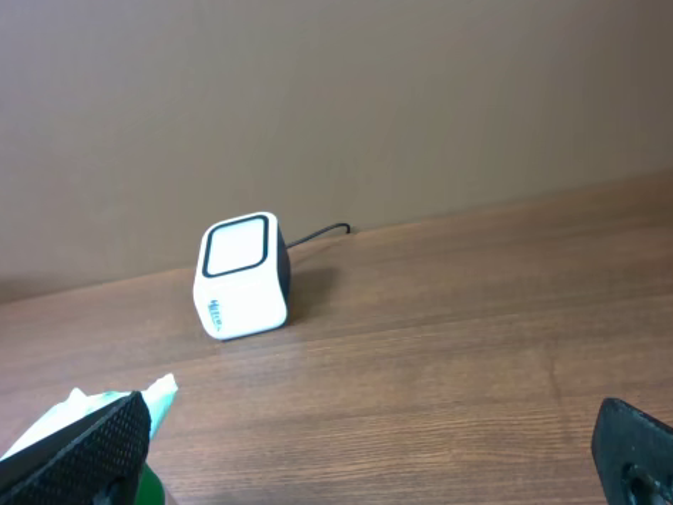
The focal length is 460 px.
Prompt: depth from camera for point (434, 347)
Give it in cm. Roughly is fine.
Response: 38 centimetres

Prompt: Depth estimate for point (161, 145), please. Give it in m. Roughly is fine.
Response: 0.62 metres

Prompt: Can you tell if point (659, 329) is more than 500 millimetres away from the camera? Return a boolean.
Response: false

